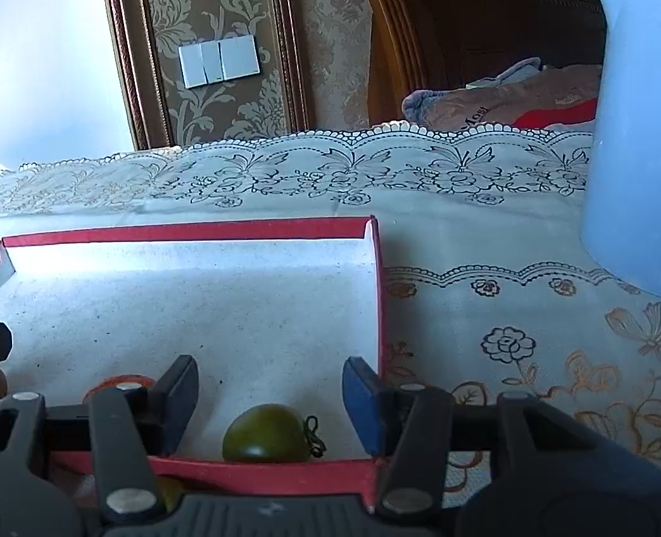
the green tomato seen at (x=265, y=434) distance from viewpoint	16cm
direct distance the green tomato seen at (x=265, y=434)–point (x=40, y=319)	22cm
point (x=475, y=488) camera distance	17cm
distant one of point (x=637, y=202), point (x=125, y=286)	point (x=125, y=286)
